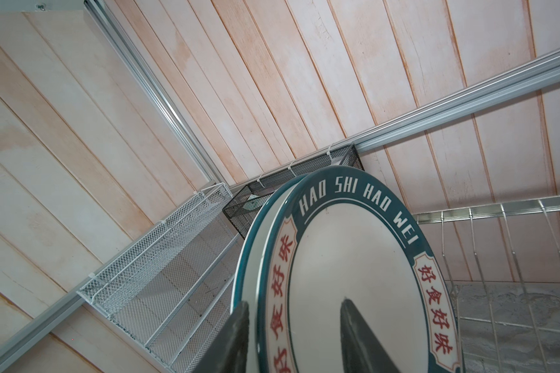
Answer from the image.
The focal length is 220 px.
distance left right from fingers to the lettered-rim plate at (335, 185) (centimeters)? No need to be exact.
Right: 3cm.

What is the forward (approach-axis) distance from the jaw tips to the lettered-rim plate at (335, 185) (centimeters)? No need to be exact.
8cm.

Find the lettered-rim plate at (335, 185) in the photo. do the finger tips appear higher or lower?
Lower.

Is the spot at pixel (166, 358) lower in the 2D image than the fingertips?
Yes.

